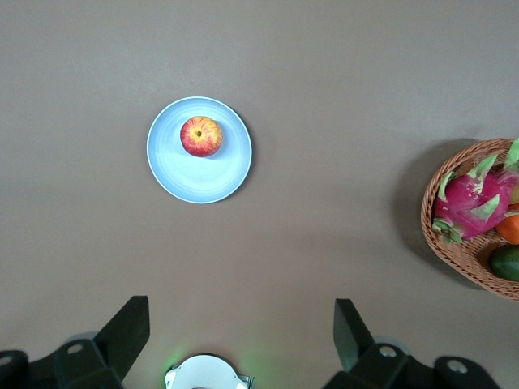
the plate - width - 20 centimetres.
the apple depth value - 54 centimetres.
